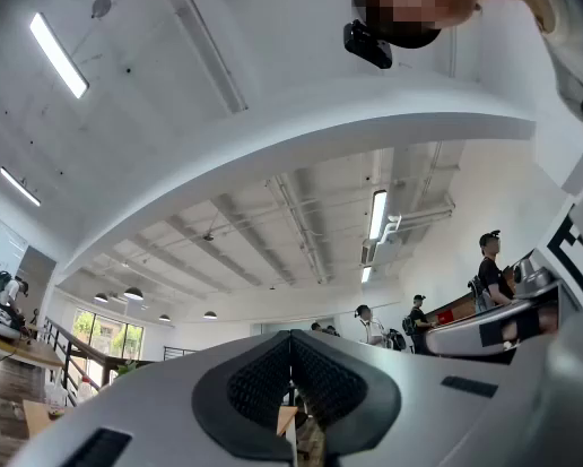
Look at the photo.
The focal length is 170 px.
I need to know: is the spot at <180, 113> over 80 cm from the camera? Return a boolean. True
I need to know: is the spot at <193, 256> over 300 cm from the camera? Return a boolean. True
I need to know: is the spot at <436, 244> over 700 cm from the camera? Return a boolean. False
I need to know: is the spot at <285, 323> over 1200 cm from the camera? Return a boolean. False
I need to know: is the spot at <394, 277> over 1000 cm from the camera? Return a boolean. False
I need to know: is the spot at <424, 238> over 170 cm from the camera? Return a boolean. True
